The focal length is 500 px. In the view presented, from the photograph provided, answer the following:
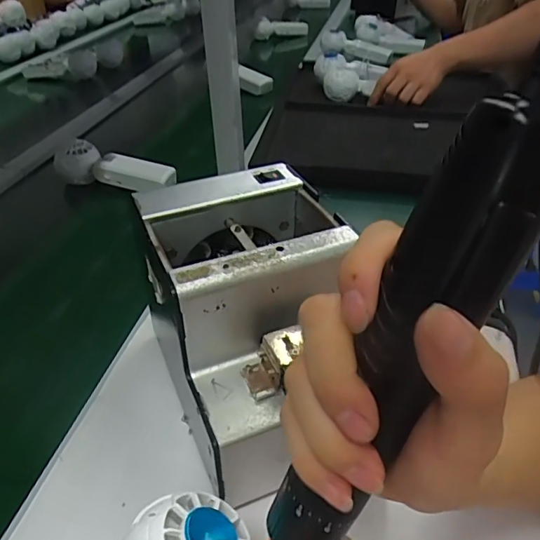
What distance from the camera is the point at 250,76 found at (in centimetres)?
111.2

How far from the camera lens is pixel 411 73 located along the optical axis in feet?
2.710

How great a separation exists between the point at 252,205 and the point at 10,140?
1592mm

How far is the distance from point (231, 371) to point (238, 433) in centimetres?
4.4

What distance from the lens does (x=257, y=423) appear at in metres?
0.285

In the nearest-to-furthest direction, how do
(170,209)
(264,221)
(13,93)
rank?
(170,209) → (264,221) → (13,93)

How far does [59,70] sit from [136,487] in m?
1.168

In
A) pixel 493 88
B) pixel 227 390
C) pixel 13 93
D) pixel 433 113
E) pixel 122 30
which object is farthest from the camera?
pixel 122 30

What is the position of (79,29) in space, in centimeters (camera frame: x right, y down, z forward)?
(-66.0, -83.3, 173.8)

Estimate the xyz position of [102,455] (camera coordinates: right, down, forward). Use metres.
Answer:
(-0.119, 0.132, 0.356)

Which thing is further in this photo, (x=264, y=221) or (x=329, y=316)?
(x=264, y=221)

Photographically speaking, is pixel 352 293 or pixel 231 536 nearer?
pixel 352 293

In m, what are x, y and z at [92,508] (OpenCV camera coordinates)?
(-0.116, 0.155, 0.326)

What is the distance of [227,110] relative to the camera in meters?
0.632

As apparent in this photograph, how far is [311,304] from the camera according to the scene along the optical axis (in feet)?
0.632

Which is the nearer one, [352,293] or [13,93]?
[352,293]

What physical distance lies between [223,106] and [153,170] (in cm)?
14.7

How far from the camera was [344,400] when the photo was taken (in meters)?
0.175

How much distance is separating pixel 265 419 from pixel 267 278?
0.081 m

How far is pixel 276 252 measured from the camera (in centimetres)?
30.3

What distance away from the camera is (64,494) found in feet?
1.083

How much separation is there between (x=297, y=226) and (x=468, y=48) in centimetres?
66.0

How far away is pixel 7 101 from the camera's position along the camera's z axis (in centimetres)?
149.7
